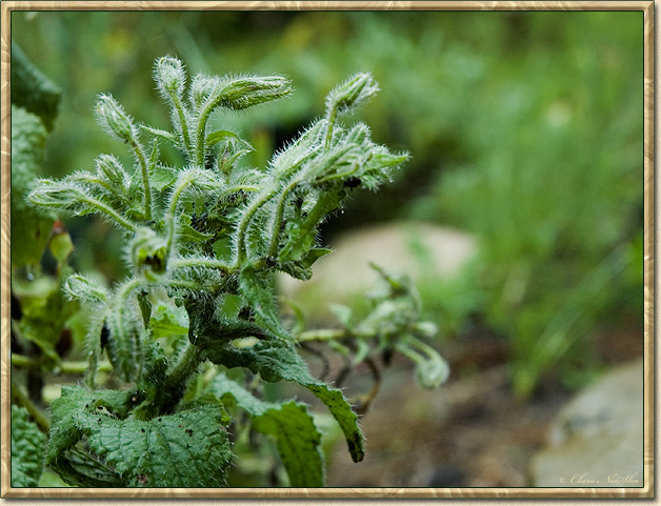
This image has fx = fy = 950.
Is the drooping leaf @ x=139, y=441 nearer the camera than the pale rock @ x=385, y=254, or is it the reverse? the drooping leaf
